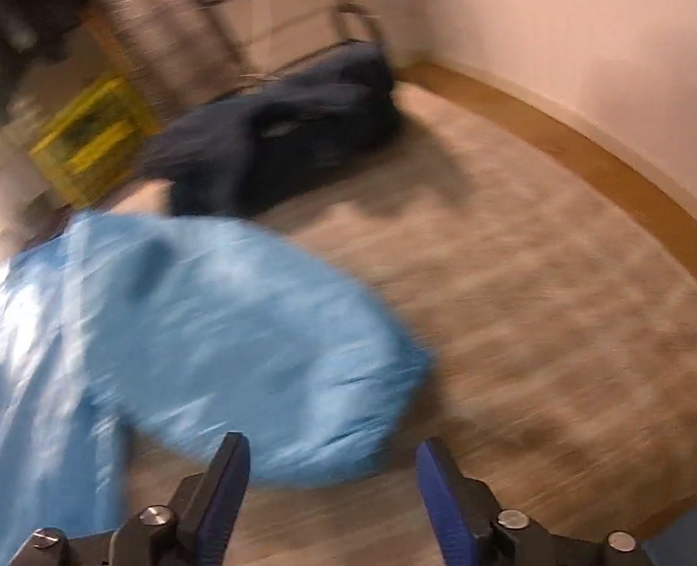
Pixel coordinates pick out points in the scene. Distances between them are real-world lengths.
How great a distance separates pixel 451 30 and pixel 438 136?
1.182 meters

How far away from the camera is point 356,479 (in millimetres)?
185

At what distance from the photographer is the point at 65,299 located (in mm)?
426

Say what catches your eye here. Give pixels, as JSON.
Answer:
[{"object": "wall", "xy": [611, 25]}]

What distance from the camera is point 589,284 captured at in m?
0.218

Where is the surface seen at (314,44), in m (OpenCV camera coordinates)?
(-0.111, -0.903, 1.273)

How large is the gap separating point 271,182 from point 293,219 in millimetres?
56

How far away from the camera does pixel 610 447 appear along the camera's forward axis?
15.2 cm

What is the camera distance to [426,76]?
1.379 meters

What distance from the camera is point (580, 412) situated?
0.558 ft

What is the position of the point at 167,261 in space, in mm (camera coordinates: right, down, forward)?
(-184, -26, 373)

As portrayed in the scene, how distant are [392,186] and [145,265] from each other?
0.267m

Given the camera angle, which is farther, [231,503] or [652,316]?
[652,316]

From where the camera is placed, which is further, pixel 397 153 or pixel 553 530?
pixel 397 153

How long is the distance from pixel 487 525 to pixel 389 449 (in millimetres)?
134

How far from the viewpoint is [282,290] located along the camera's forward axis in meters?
0.279

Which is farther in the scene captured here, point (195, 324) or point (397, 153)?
point (397, 153)

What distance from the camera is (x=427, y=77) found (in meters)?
1.374
